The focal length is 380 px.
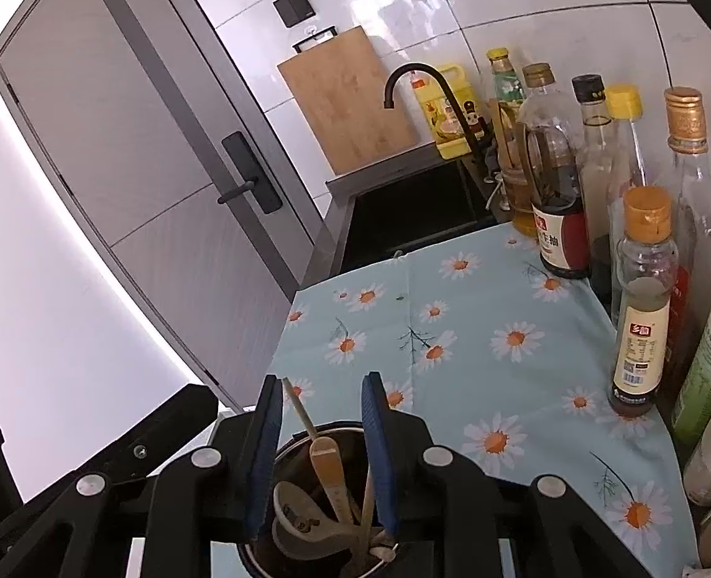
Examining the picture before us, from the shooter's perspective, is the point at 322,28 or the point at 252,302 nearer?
the point at 322,28

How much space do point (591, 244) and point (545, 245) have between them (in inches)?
3.39

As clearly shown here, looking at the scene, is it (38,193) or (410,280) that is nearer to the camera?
(410,280)

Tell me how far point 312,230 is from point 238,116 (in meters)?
0.435

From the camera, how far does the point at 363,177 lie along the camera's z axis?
1055 millimetres

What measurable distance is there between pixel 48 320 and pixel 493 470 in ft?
4.884

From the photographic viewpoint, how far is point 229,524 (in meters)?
0.063

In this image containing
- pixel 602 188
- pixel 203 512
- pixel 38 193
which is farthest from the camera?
pixel 38 193

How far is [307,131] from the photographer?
3.356 ft

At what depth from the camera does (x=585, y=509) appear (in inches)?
2.31

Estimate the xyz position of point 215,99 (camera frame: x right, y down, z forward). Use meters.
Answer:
(-0.405, -0.568, 0.982)

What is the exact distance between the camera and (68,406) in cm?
106.7

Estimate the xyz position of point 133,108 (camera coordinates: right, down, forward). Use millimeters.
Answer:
(-714, -602, 1000)

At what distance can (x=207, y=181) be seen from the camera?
1.154 m

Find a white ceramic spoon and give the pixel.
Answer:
[299,514]

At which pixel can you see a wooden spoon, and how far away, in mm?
(327,465), 202 mm

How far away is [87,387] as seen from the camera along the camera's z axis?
1.178 meters

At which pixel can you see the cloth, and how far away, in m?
(479,315), 0.466 m

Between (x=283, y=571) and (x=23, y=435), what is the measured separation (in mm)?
1323

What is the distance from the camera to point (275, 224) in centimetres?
122.5

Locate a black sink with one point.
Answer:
[411, 209]
